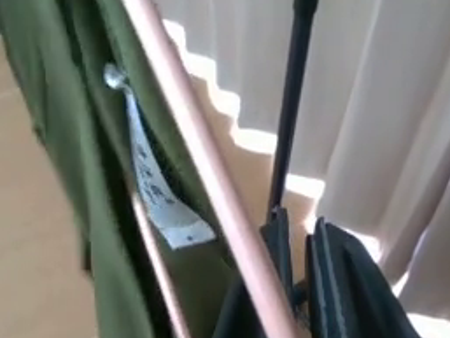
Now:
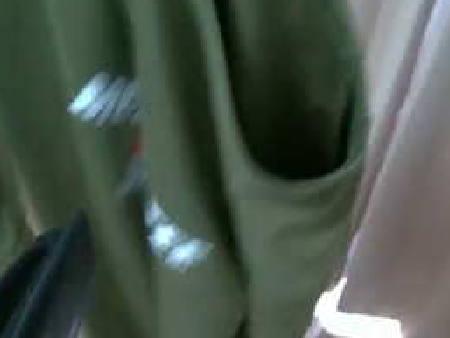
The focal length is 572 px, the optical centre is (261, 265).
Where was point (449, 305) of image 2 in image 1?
out of view
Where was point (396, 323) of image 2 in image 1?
out of view
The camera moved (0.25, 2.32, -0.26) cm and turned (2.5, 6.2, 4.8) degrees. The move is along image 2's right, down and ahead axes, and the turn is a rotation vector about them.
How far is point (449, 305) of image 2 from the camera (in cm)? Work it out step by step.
Same point in image 1: out of view, so can't triangulate
Depth ≈ 98.5 cm
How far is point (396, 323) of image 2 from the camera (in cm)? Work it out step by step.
Same point in image 1: out of view, so can't triangulate
Depth ≈ 113.6 cm
